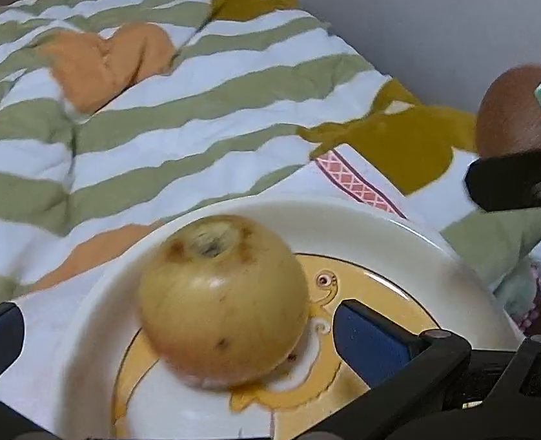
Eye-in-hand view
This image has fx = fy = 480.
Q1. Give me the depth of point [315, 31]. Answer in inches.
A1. Around 30.4 in.

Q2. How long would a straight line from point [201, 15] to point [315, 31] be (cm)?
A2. Around 21.5 cm.

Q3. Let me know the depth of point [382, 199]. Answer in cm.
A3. Around 29.7 cm.

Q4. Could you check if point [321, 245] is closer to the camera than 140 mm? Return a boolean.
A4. False

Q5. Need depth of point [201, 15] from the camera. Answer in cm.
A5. Around 82.0 cm.

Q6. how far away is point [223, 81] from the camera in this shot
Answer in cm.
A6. Around 69.7 cm.

